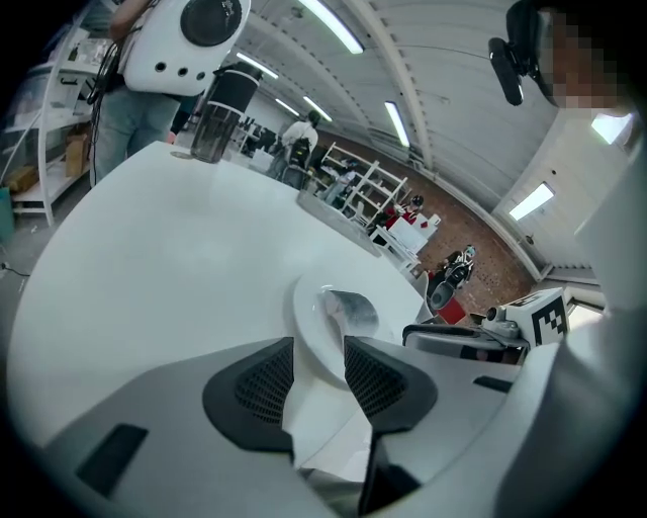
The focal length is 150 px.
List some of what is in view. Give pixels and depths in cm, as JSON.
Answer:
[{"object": "plate", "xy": [306, 327], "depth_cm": 13.5}]

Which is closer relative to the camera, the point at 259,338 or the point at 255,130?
the point at 259,338

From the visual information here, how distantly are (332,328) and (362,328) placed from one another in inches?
1.27

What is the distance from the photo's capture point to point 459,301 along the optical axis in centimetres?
273.2

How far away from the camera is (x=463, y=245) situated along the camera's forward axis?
2805 millimetres

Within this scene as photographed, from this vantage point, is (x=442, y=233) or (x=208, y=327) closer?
(x=208, y=327)

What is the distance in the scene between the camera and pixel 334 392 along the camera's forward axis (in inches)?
4.14

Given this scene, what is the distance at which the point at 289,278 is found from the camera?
183 mm

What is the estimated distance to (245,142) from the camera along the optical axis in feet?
13.226

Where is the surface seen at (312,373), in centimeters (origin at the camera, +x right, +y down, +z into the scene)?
(-0.7, 9.3, 11.0)

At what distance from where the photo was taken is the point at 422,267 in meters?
3.396

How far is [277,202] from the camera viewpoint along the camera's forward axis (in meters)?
0.348

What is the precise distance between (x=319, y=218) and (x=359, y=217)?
3.259m

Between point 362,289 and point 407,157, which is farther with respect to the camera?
point 407,157

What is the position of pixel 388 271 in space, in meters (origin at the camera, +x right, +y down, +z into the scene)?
(0.227, 0.035, 0.494)

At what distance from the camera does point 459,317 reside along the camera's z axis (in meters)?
2.608

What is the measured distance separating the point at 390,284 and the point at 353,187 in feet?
13.776

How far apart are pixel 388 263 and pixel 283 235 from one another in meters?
0.471
